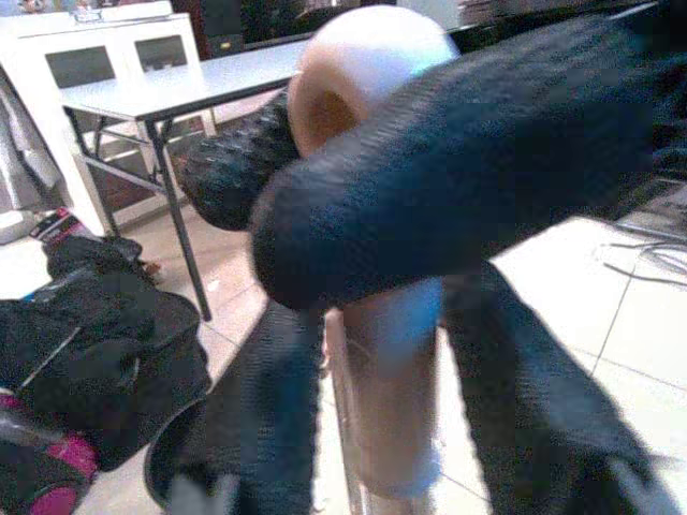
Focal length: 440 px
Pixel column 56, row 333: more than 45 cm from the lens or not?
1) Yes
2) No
1
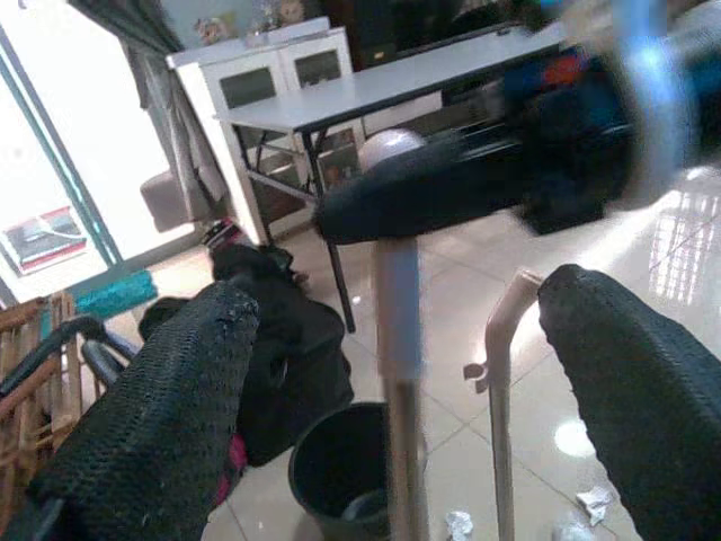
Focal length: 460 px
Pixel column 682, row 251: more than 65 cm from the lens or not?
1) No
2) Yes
2
